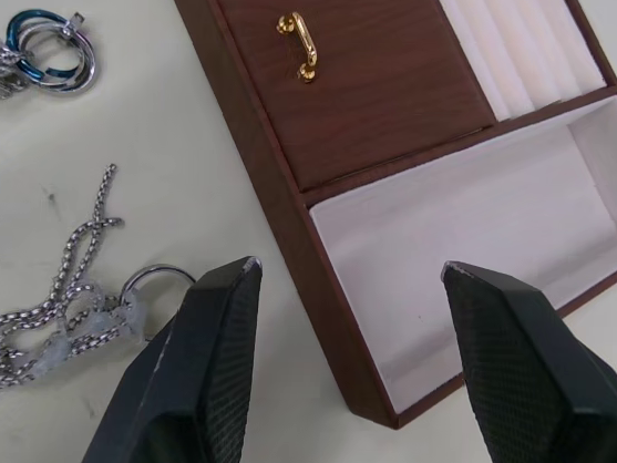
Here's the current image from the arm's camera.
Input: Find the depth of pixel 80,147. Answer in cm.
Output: 12.8 cm
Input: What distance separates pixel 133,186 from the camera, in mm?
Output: 130 mm
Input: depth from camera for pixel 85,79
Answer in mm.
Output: 132 mm
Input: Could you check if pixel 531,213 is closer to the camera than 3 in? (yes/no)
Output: no
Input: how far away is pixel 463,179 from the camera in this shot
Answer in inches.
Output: 6.8 in
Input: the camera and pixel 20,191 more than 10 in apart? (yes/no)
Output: no
